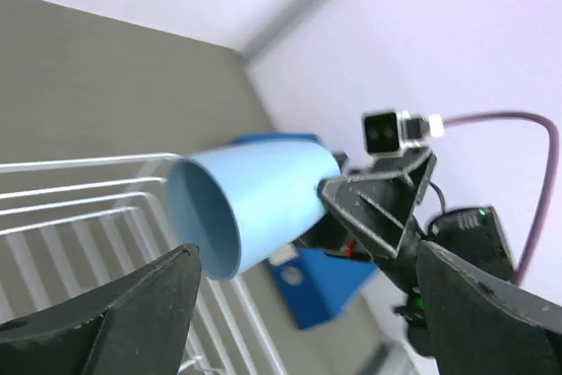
- How far is the pale blue cup near (241, 199) from me, looking through this camera?
(A) 0.216 m (B) 0.127 m (C) 0.075 m
- (A) 0.216 m
- Is the pale blue cup near (241, 199) on the gripper's right or left side?
(A) right (B) left
- (B) left
